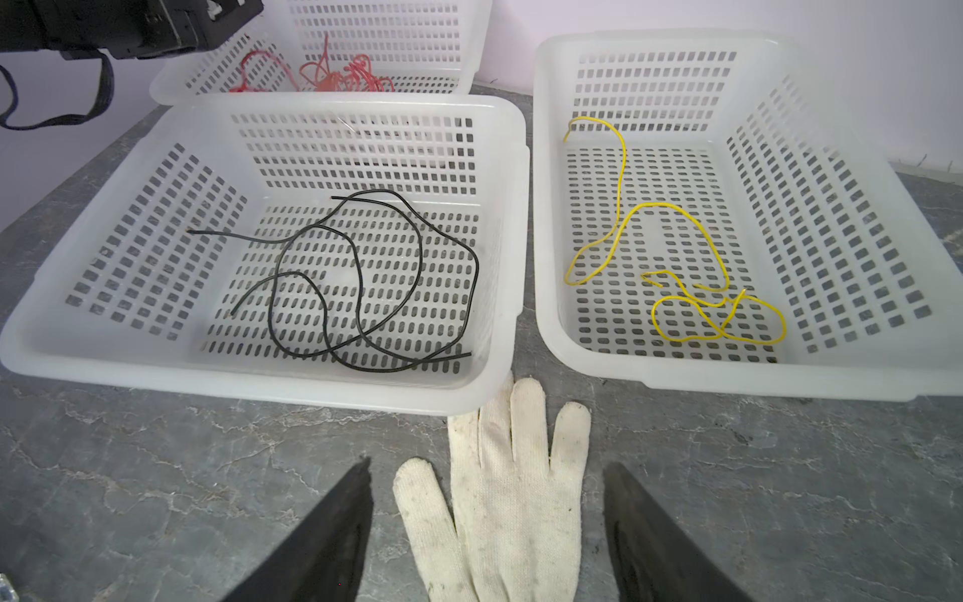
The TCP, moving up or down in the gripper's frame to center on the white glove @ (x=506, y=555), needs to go 17.3 cm down.
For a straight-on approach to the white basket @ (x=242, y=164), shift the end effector 26.4 cm left and 3.6 cm up.
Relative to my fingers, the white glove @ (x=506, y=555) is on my right.
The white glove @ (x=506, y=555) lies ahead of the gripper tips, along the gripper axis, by 7.0 cm.
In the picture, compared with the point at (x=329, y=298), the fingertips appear lower.
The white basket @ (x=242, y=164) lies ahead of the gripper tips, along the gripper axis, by 33.1 cm.
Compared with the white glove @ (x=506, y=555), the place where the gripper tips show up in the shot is higher.
